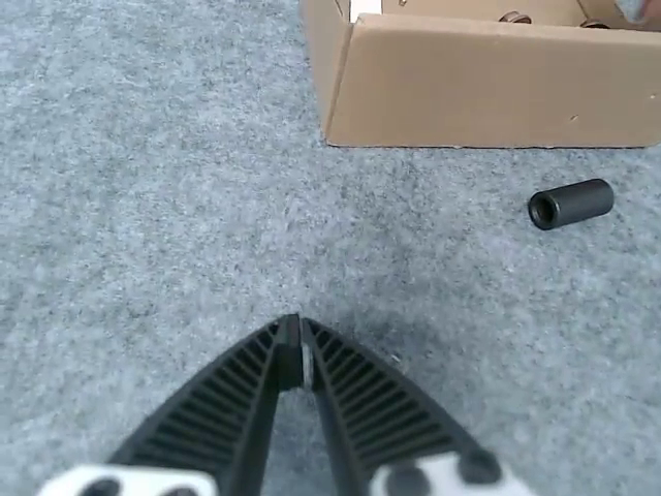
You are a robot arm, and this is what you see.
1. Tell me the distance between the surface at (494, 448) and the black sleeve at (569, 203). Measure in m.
My estimate is 0.114 meters.
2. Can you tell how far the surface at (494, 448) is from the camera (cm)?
The surface at (494, 448) sits about 16.4 centimeters away.
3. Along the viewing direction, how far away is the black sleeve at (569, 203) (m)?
It's roughly 0.211 meters from the lens.
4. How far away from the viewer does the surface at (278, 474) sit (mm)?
About 145 millimeters from the camera.
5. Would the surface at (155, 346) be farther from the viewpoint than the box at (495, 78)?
No.
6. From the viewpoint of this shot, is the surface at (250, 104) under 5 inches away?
No.
